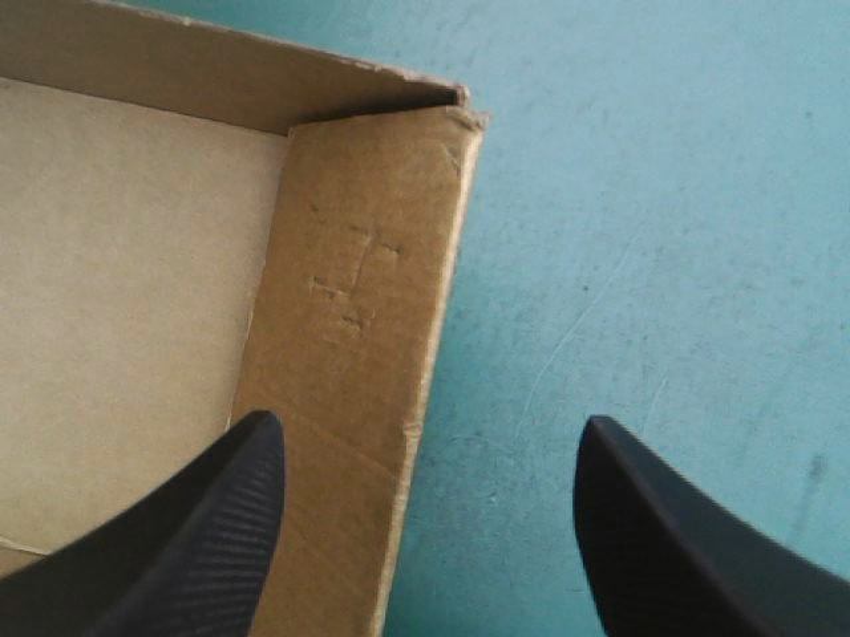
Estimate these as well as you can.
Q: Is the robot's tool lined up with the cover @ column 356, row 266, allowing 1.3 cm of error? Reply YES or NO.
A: NO
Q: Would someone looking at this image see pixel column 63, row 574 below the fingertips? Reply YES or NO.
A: YES
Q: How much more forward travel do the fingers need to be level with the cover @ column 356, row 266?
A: about 7.0 cm
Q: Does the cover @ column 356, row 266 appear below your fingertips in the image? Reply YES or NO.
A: NO
